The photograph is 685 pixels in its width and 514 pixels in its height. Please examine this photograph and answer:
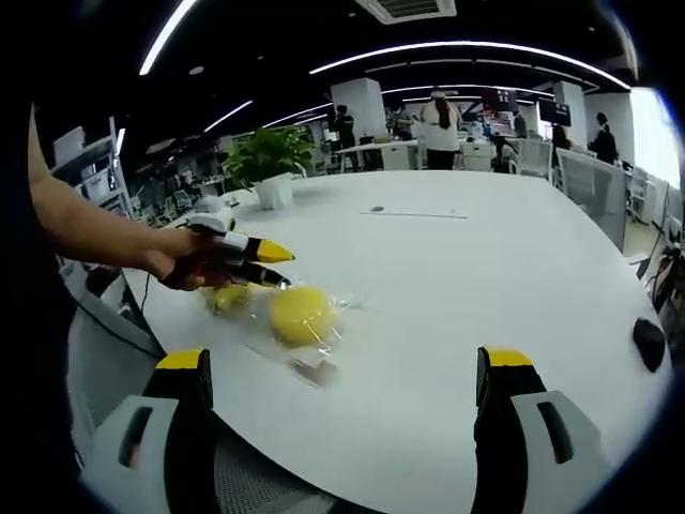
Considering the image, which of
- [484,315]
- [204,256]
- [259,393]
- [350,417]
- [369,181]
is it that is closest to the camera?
[350,417]

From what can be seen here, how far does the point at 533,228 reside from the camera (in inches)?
16.76

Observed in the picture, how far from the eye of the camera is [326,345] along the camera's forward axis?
257 millimetres

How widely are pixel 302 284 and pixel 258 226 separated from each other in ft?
1.529

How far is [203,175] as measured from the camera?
203.52 inches

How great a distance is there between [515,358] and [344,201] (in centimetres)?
82.5

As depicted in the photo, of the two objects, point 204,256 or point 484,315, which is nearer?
point 484,315

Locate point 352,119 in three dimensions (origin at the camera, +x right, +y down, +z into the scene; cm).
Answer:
(21.1, -320.6, 472.3)

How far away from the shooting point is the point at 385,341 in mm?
251

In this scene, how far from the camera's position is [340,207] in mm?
794

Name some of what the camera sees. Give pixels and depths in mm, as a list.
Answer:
- white table [515,278]: 290 mm
- potted plant [267,164]: 769 mm
- round block [301,314]: 263 mm

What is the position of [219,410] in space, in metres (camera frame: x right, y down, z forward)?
(-0.139, 0.176, 0.178)

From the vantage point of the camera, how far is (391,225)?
22.35 inches

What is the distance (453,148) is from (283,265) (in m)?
2.378

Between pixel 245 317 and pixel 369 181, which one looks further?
pixel 369 181

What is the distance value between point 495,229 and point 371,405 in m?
0.480

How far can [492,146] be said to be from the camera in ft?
7.555

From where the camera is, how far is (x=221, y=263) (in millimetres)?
295
